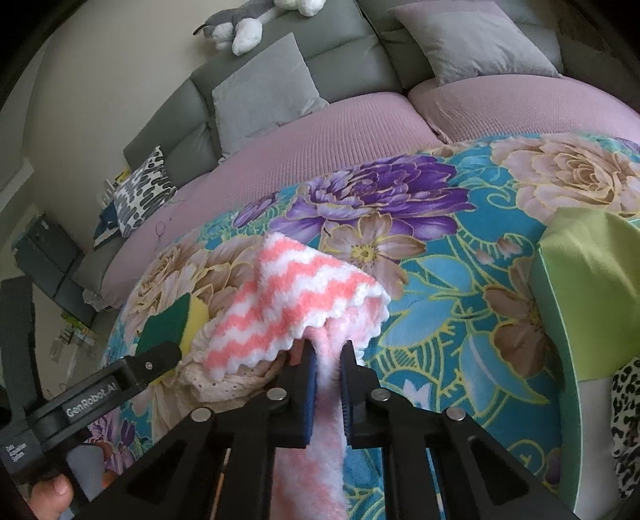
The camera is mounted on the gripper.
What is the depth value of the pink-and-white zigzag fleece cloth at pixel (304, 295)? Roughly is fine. 0.12 m.
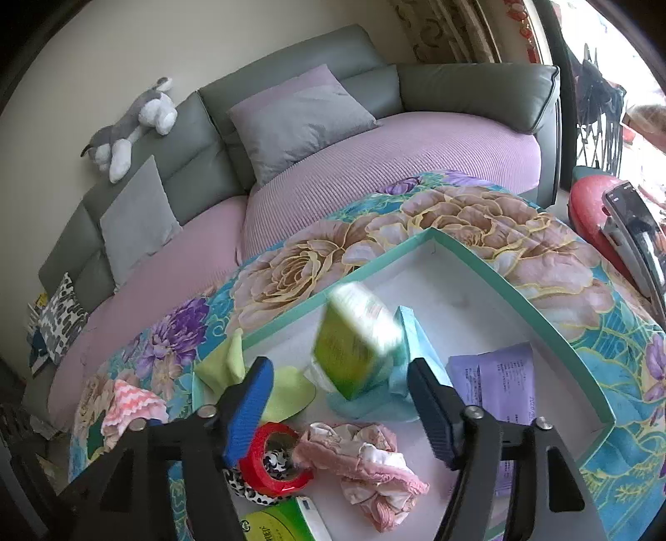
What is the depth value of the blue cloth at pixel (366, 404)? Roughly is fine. 0.15 m.
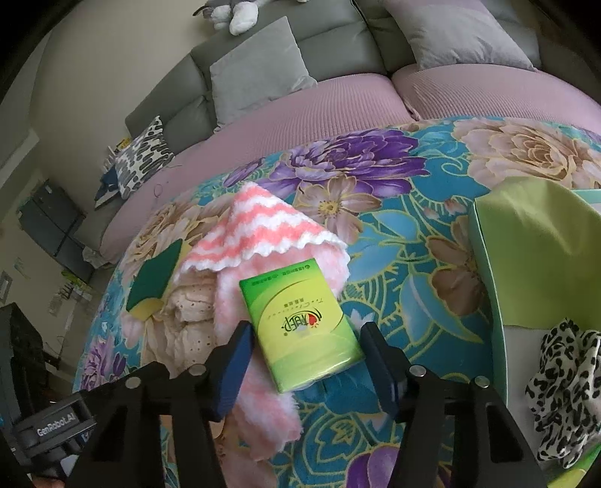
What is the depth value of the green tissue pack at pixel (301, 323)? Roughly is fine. 0.11 m.
